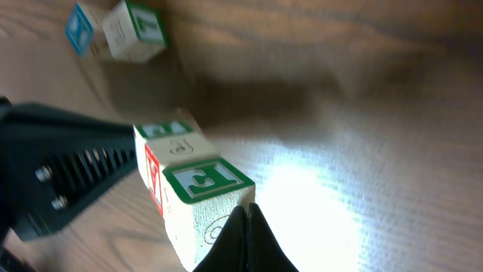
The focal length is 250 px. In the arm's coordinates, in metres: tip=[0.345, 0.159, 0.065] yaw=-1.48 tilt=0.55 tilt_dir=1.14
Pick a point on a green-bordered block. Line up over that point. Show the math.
Green-bordered block: pixel (207, 187)
Going straight down, the gripper lands at: (293, 172)
Error right in the image ≈ -0.017 m
Error up in the image ≈ 0.011 m, ignoring height (the point only appears below the landing spot because of the viewpoint)
Image right, in the arm's axes = (cos(yaw), sin(yaw)) = (cos(-1.48), sin(-1.48)) = (0.091, -0.996)
Image up, in the arm's axes = (-sin(yaw), cos(yaw)) = (0.996, 0.091)
Move = error right × image right + error up × image up = -0.017 × (0.091, -0.996) + 0.011 × (0.996, 0.091) = (0.009, 0.018) m
New position = tip + move = (0.345, 0.159) + (0.009, 0.018) = (0.354, 0.177) m
Length of the move = √(0.009² + 0.018²) = 0.02012 m
Lined up before the move (within 0.02 m)? 0.02012 ≥ 0.02, so no
